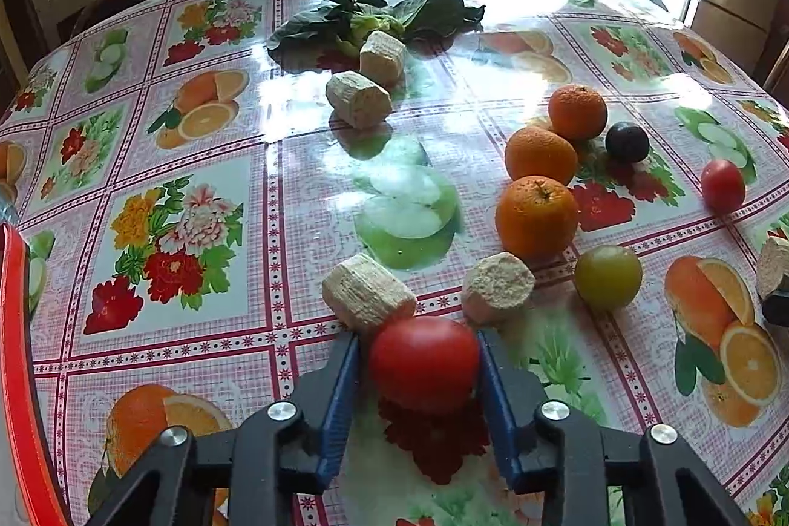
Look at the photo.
### Which way should the camera pan to push the green fruit seen at (x=608, y=275) further from the centre of the view, right or left?
Left.

### Which way, left or right, should the view swing so the shot moves off the red tomato seen at (x=423, y=362) and onto the green fruit seen at (x=608, y=275)?
Right.

### Would the green fruit seen at (x=608, y=275) need a longer hook than the chunk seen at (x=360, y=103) to pull it in to the camera?
No.

